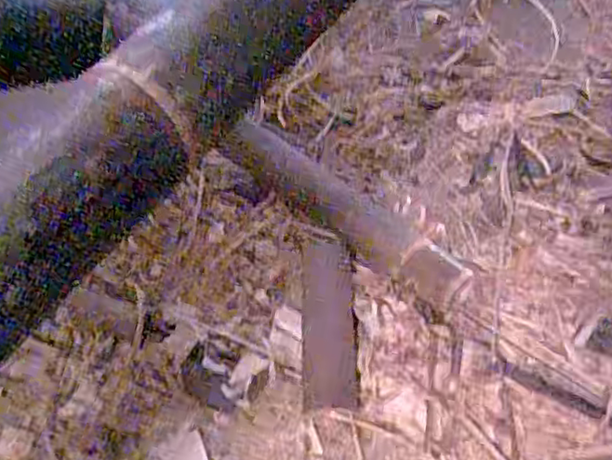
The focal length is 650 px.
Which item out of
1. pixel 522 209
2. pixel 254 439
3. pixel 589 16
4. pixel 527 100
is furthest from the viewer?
pixel 589 16

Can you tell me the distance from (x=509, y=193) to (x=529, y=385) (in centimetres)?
25.3

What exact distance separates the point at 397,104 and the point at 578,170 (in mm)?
248

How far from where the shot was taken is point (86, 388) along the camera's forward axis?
63.1 centimetres

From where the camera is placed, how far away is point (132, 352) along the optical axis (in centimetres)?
65.4

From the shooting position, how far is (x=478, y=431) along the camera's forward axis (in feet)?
1.92

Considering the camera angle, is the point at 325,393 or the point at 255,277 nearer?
the point at 325,393

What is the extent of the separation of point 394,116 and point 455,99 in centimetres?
9.4

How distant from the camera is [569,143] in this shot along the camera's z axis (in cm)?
79.8

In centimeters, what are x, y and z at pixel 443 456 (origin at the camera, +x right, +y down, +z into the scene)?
(12.1, 20.0, 57.3)

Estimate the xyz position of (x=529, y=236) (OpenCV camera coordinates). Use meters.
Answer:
(0.249, 0.008, 0.725)

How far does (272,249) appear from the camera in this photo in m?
0.73

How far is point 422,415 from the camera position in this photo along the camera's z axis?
0.59m

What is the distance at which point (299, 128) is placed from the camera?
829mm

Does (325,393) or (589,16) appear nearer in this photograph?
(325,393)

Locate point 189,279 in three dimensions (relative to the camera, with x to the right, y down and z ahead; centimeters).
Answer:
(-12.8, 5.5, 71.2)

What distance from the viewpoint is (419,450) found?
1.903 feet

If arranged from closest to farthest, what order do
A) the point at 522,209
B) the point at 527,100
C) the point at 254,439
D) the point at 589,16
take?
the point at 254,439 → the point at 522,209 → the point at 527,100 → the point at 589,16

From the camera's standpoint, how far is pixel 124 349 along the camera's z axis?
0.66 metres

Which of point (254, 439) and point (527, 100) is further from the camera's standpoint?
point (527, 100)

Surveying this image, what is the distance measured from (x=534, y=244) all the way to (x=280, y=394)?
0.33 meters

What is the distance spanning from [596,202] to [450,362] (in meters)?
0.28

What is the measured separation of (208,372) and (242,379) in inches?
1.38
